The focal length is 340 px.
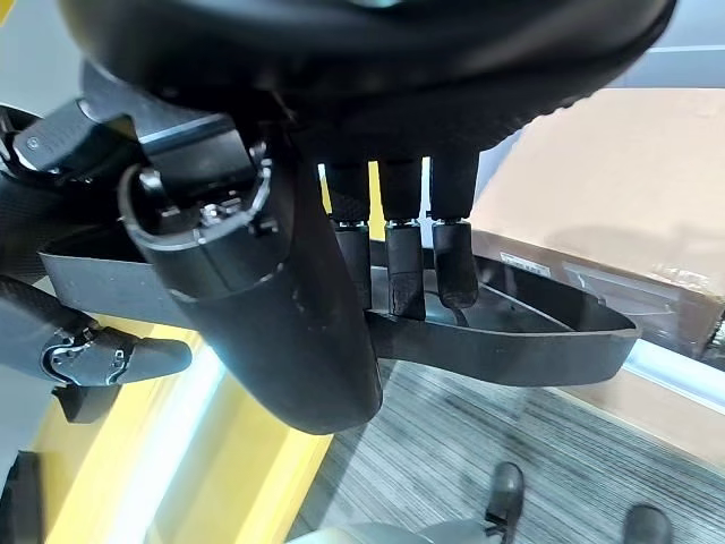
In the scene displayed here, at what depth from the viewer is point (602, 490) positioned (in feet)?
1.91

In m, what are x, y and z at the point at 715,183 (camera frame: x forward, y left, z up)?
(0.354, -0.380, 0.107)

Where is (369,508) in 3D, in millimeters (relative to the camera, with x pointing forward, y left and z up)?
(810, -23, -539)

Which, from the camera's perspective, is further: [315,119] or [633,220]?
[633,220]

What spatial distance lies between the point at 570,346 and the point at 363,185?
0.09 metres

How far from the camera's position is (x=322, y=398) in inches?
2.71

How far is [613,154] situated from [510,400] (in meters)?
0.50

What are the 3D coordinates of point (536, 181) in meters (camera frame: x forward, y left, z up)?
(0.488, -0.254, 0.145)

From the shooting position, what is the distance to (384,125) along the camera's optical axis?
63mm

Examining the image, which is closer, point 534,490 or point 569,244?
point 569,244

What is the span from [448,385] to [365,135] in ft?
2.70

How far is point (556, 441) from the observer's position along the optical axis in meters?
0.65

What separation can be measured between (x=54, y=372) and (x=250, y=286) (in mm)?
153

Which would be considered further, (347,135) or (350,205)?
(350,205)

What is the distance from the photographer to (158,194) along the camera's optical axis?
59mm

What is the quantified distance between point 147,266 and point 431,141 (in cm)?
11.5

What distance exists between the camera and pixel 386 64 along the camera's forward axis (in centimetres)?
4.7

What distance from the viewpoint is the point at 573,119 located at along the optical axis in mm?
484

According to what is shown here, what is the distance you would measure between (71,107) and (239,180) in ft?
0.42

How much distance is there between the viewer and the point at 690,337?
356 millimetres

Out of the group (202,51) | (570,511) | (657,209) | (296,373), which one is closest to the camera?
(202,51)

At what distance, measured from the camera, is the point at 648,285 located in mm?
361

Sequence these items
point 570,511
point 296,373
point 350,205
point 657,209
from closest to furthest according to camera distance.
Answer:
1. point 296,373
2. point 350,205
3. point 657,209
4. point 570,511
